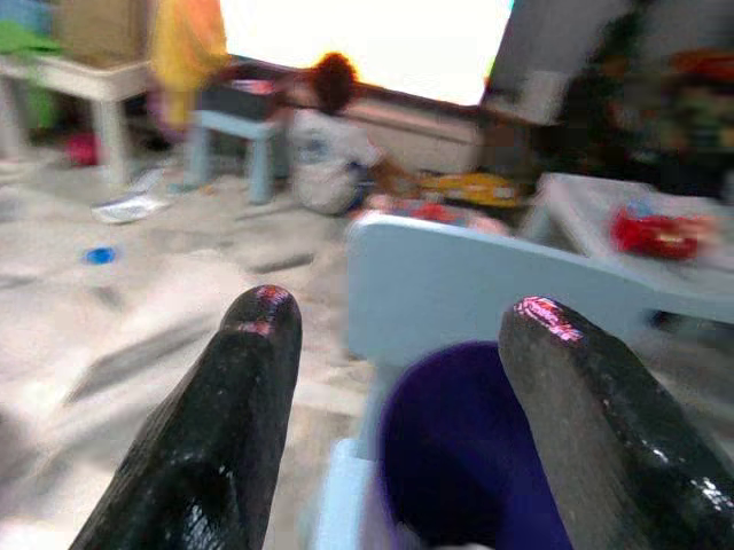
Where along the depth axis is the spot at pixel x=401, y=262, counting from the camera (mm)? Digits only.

531

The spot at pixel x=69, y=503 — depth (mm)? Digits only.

809

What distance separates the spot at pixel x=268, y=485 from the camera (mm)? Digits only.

73

